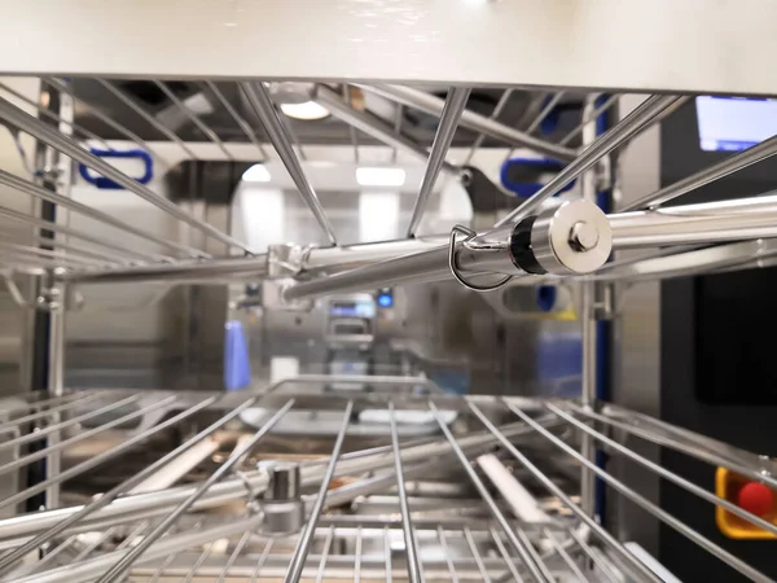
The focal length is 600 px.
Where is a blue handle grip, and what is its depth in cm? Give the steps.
Position in the image: (118, 154)
Edge pixels: (80, 174), (153, 163)
Apparent span = √((153 - 80)² + (174 - 163)²) = 74 px
Real span ≈ 10.4 cm
Depth = focal length · real span / apparent span = 600 · 10.4 / 74 = 84.3 cm
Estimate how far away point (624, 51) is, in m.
0.305
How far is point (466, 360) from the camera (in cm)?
88.9
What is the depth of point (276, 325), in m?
0.920
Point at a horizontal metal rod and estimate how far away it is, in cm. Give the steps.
Position in the image: (260, 263)
Edge pixels: (64, 279), (447, 240)
Apparent span = √((447 - 64)² + (279 - 240)²) = 385 px
Real span ≈ 36.9 cm
Depth = focal length · real span / apparent span = 600 · 36.9 / 385 = 57.5 cm
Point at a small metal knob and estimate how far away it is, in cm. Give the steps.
Position in the image: (282, 499)
Edge pixels: (281, 533), (282, 461)
Apparent span = √((282 - 281)² + (533 - 461)²) = 72 px
Real span ≈ 7.2 cm
Depth = focal length · real span / apparent span = 600 · 7.2 / 72 = 60.0 cm
